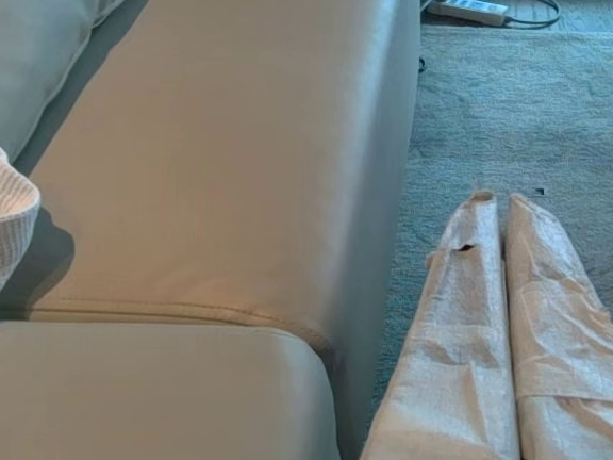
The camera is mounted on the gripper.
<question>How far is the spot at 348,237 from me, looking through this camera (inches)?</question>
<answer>~19.6 inches</answer>
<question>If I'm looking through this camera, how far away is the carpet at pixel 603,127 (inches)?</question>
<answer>~48.9 inches</answer>
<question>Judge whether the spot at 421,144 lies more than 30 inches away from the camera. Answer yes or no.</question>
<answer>yes</answer>
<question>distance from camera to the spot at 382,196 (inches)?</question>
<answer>~24.0 inches</answer>
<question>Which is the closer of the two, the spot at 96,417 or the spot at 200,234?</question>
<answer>the spot at 96,417</answer>
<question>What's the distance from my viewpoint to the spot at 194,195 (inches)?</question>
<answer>~20.2 inches</answer>
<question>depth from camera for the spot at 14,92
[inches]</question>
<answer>~21.4 inches</answer>
